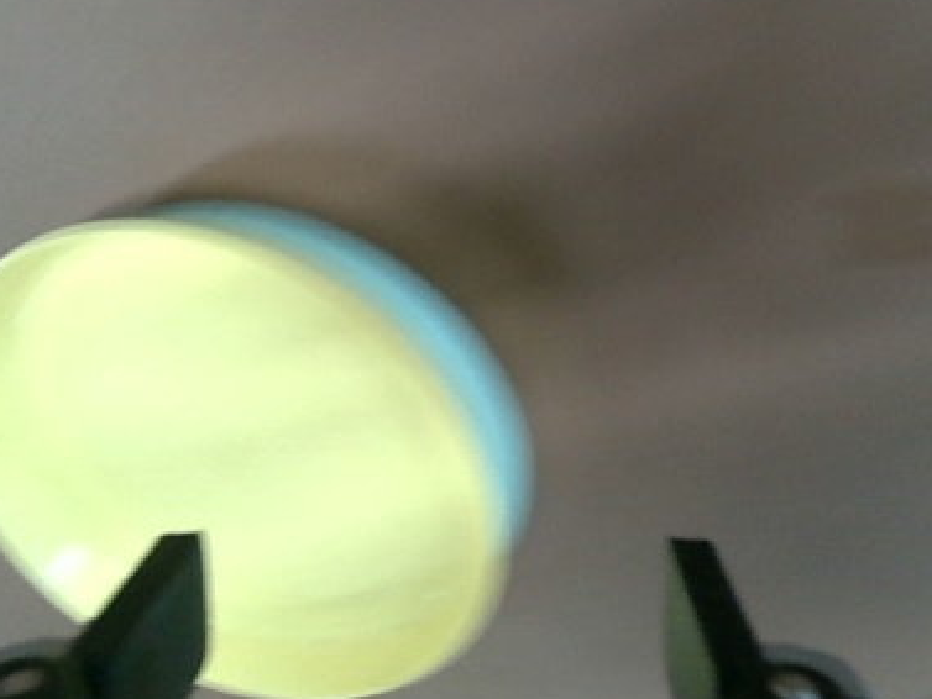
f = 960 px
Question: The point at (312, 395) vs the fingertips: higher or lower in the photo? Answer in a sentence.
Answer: The point at (312, 395) is higher in the photo.

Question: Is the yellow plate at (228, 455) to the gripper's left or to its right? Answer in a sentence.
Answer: To line up with the yellow plate at (228, 455), the gripper must shift left.

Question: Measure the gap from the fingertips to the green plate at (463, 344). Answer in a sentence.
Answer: The separation between the fingertips and the green plate at (463, 344) measures 11.8 cm.

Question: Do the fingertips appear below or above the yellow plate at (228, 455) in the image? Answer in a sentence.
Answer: In the image, the fingertips are below the yellow plate at (228, 455).

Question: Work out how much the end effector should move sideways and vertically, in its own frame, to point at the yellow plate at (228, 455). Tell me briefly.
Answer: It's 7.8 cm to the left and 3.3 cm down.

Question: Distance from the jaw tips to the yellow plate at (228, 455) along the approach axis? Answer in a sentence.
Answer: The fingertips would come level with the yellow plate at (228, 455) after a forward move of 14.5 cm.

